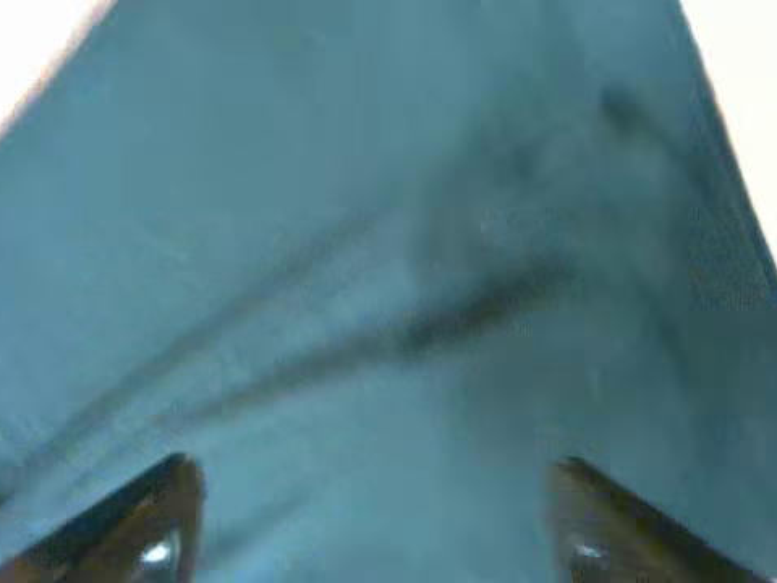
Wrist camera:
(1) Is the dark fabric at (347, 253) less than 20 cm from where the fingers end? Return a boolean.
Solution: true
